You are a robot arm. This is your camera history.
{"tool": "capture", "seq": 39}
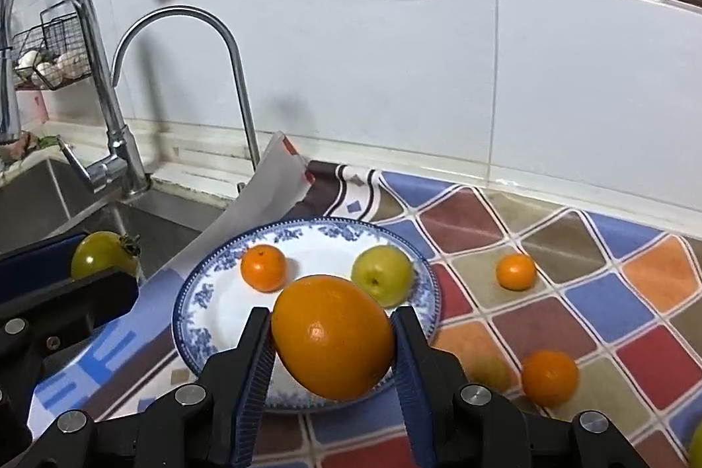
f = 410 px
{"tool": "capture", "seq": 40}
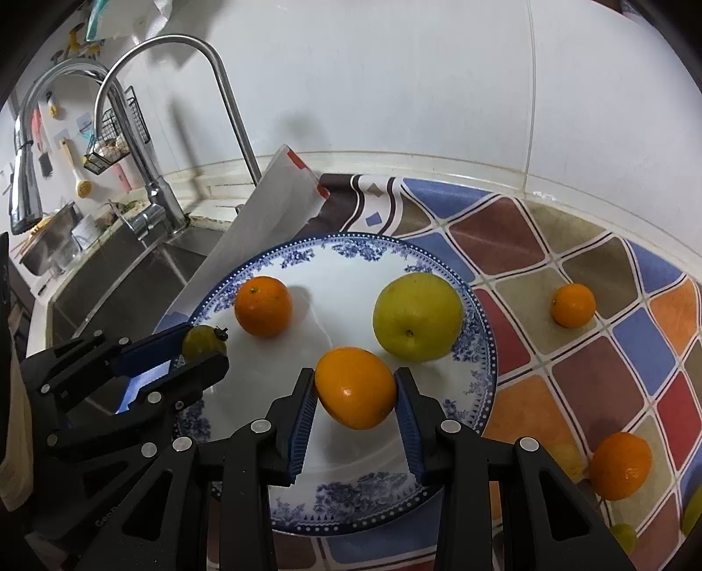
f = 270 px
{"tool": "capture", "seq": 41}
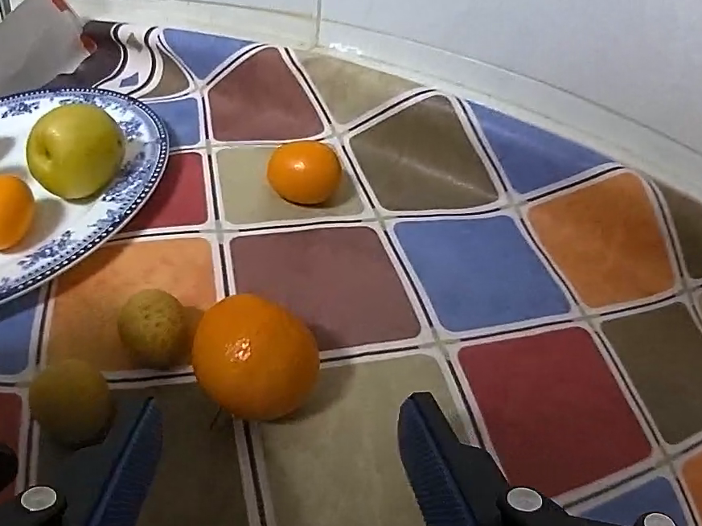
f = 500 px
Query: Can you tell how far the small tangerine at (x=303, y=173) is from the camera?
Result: 22.8 cm.
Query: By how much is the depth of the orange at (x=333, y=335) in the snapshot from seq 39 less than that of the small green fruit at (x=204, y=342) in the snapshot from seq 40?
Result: 3.3 cm.
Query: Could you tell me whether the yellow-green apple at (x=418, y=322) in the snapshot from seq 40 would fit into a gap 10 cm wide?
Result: Yes.
